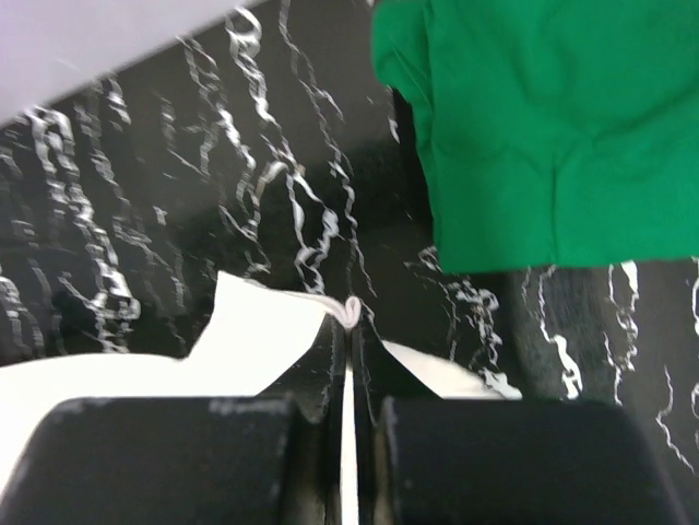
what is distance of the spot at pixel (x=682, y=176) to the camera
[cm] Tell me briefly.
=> 23.0 cm or so.
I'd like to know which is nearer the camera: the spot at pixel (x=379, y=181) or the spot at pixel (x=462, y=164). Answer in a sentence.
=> The spot at pixel (x=462, y=164) is the nearer one.
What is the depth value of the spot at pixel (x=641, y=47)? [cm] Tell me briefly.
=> Looks like 20.5 cm.
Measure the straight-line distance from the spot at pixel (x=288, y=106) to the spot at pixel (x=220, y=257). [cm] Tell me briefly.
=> approx 14.2 cm
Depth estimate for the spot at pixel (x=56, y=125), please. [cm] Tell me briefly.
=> Somewhere near 39.6 cm.
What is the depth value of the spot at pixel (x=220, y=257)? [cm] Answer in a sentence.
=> It's roughly 37.9 cm from the lens.
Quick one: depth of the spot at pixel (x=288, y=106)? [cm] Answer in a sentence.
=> I'd say 34.4 cm.
